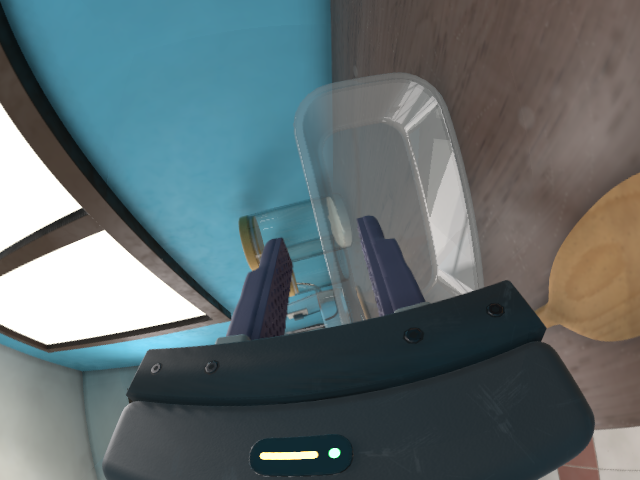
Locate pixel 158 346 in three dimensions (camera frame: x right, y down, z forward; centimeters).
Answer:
(-75.7, 49.9, 106.8)

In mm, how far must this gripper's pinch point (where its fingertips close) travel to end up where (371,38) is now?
181

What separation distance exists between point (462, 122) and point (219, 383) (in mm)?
160

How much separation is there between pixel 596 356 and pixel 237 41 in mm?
397

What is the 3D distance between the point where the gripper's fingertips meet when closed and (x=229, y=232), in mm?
439

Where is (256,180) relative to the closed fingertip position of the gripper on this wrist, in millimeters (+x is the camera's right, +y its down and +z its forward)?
(-110, -103, 300)

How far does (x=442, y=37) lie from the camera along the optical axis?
113mm

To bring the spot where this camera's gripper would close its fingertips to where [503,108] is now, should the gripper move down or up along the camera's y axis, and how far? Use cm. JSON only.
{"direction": "up", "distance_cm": 6.2}

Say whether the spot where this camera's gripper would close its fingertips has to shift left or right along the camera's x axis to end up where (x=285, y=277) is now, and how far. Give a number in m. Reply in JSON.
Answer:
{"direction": "left", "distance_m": 0.019}

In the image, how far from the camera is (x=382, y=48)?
178mm

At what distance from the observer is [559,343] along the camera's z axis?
0.290 ft

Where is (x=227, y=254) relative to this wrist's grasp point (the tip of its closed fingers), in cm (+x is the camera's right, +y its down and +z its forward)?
(-21.6, 3.2, 46.0)

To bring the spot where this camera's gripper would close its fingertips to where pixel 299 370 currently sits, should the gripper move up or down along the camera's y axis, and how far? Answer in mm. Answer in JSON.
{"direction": "down", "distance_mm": 27}

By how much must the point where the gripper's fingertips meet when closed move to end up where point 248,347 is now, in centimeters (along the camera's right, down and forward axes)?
(-2.0, 2.6, -8.7)

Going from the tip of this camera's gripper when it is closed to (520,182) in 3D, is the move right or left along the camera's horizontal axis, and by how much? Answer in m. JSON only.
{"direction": "right", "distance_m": 0.090}

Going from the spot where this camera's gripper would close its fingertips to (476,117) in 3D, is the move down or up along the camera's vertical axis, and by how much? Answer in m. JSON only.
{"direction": "up", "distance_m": 0.065}

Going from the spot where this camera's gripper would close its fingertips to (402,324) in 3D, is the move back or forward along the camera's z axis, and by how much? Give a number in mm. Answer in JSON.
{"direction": "back", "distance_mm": 93}

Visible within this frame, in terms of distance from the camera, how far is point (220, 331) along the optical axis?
1.070 metres

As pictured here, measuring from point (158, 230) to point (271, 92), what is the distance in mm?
342

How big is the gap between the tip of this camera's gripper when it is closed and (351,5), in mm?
229
